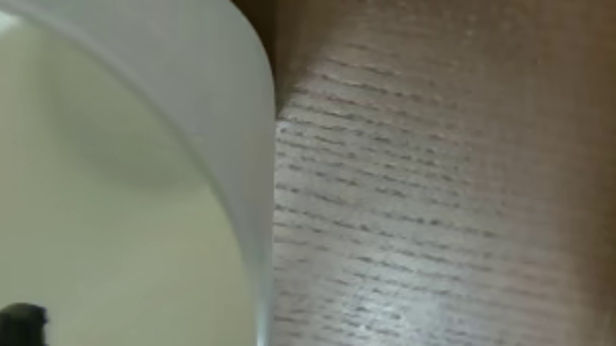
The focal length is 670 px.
depth from camera for the spot at (472,196)
Give it in meters.
0.164

Give me the range from the camera to the spot at (565,266). Give it in meters.
0.170

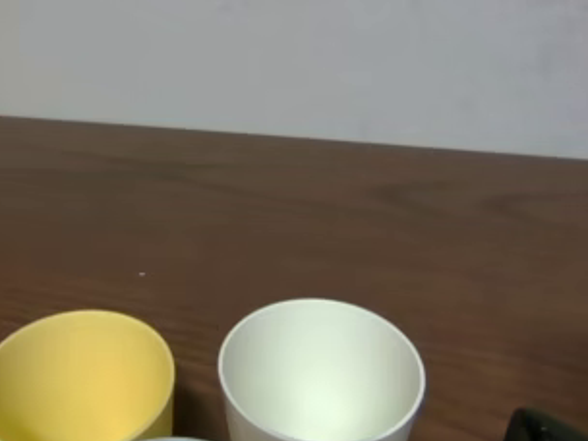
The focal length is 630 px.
depth from camera for the spot at (211,24)
Give it in meters.
0.593

Give me the range from the camera to the spot at (45,333). Give it in meters.
0.258

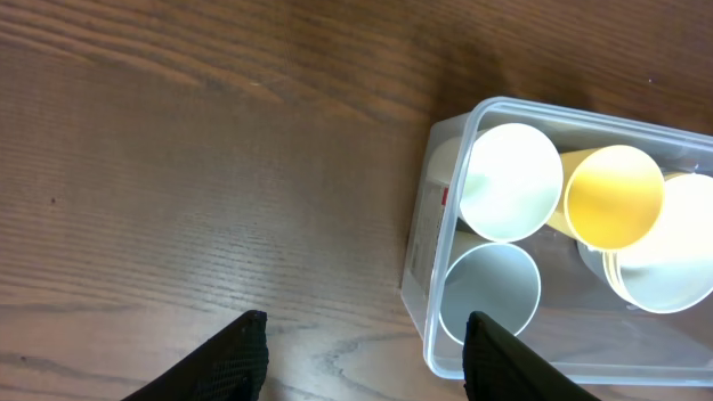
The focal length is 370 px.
depth from camera for the spot at (19,237)
Give it in meters.
0.276

Give me the range from the camera to the spot at (374,100). Give it in meters.
0.305

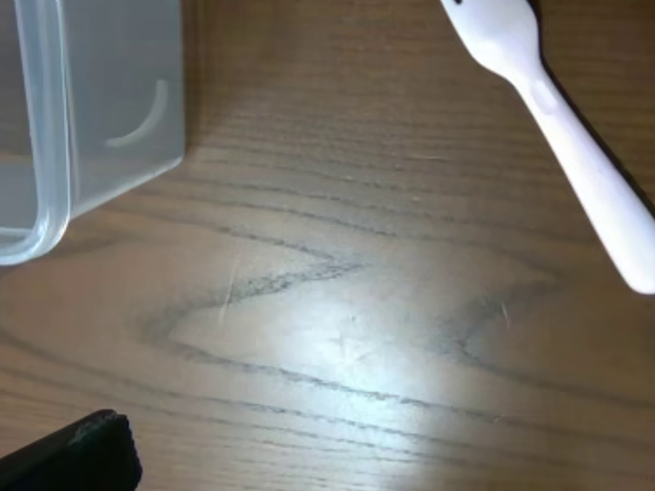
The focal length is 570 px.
depth from camera for the spot at (361,328)
Give it in meters.
0.254

Give me the range from the camera to the spot at (364,119). Give it in meters.
0.227

